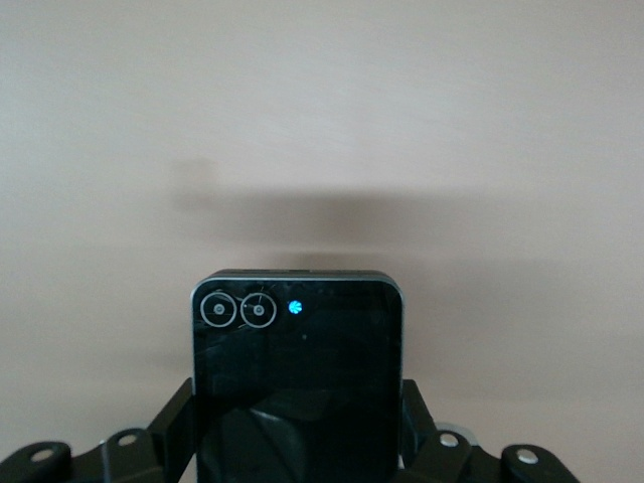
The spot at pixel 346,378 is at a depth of 13.0 cm.
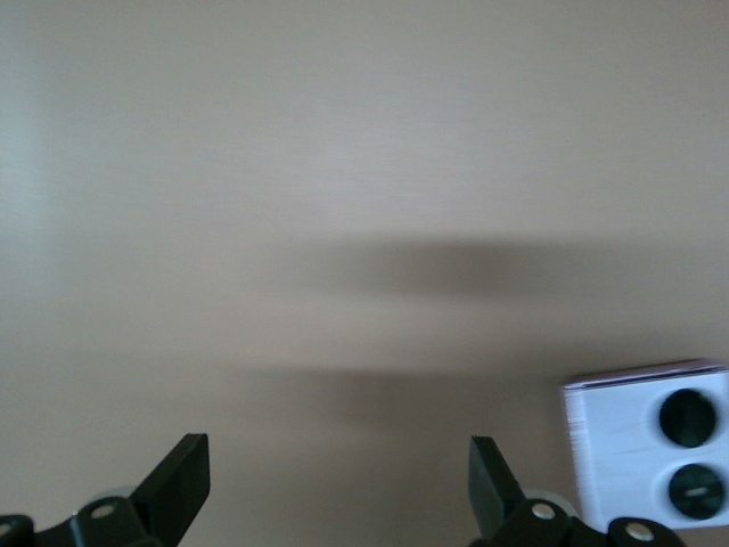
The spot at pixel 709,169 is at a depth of 21.2 cm.
